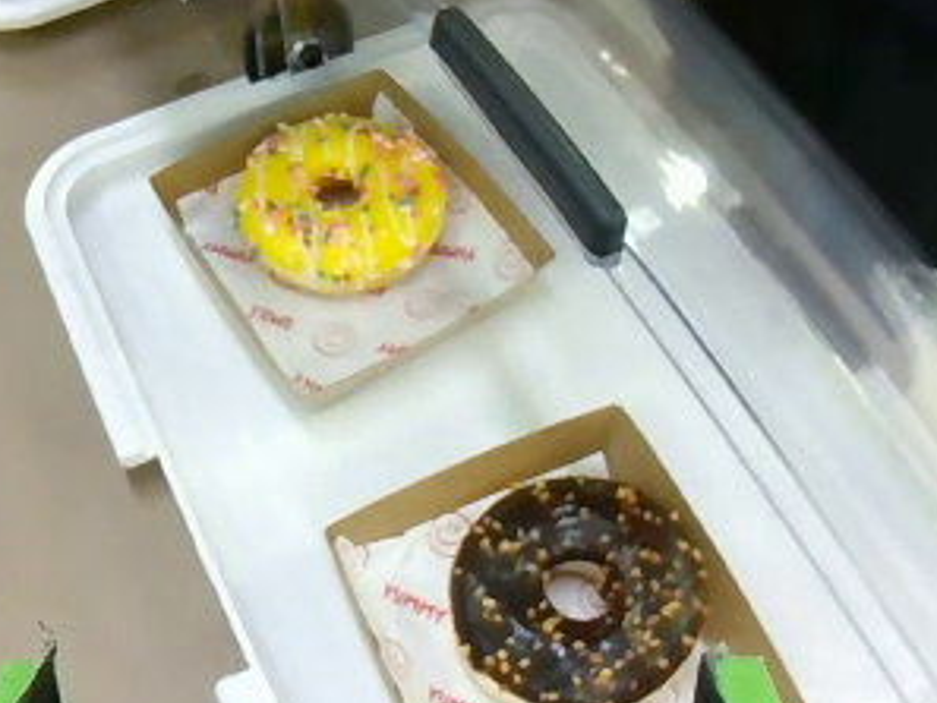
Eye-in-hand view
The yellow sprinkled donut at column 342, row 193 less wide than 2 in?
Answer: No
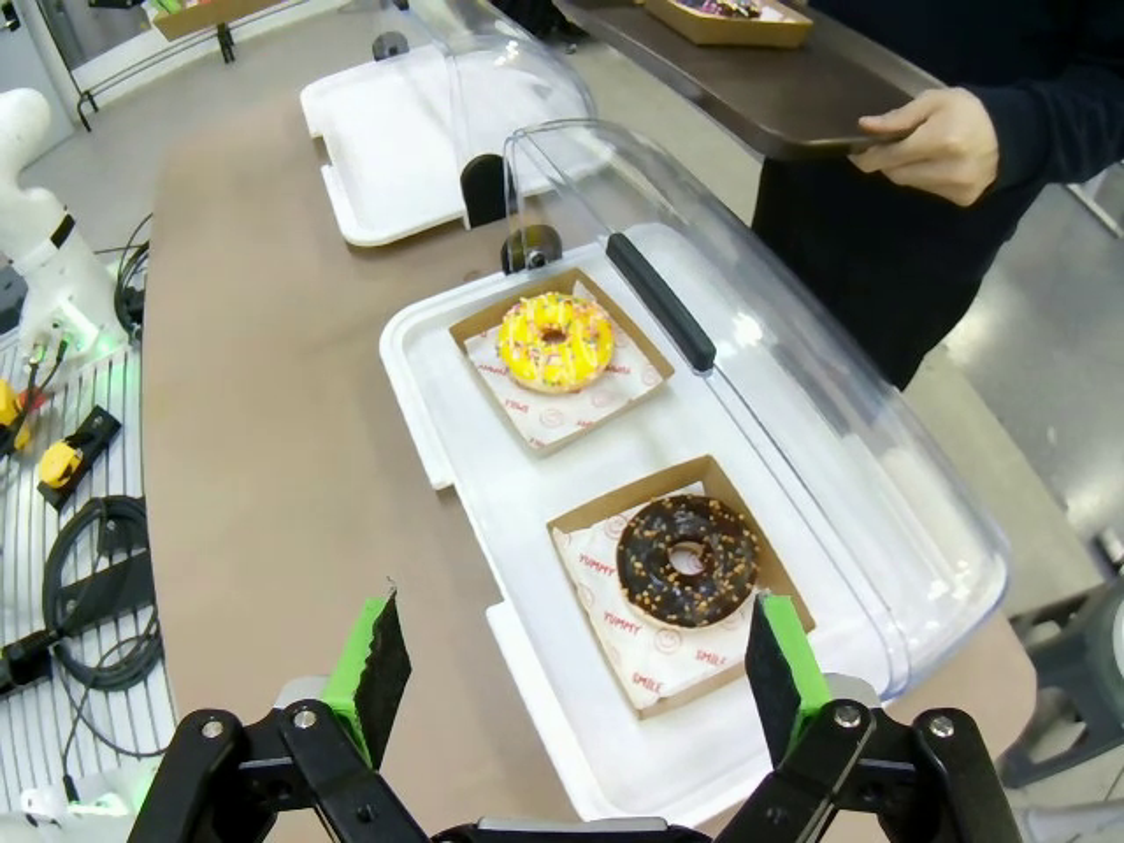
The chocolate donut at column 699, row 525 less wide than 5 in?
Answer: Yes
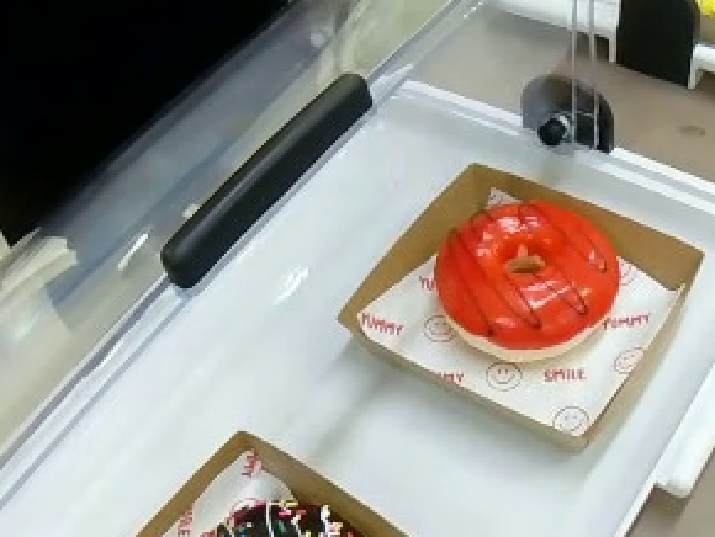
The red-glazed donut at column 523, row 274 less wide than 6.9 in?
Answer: Yes
